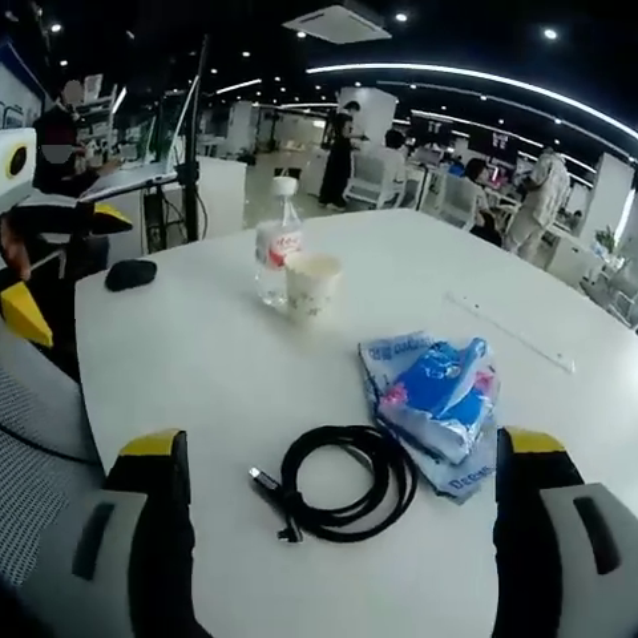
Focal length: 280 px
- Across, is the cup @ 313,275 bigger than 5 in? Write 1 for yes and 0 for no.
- 0
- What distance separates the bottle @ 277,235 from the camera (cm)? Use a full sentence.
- The distance from the camera to the bottle @ 277,235 is 33.6 cm.
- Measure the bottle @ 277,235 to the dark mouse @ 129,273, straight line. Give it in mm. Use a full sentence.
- Going straight from the bottle @ 277,235 to the dark mouse @ 129,273 covers 276 mm.
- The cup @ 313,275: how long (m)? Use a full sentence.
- Based on the photo, the length of the cup @ 313,275 is estimated at 0.087 m.
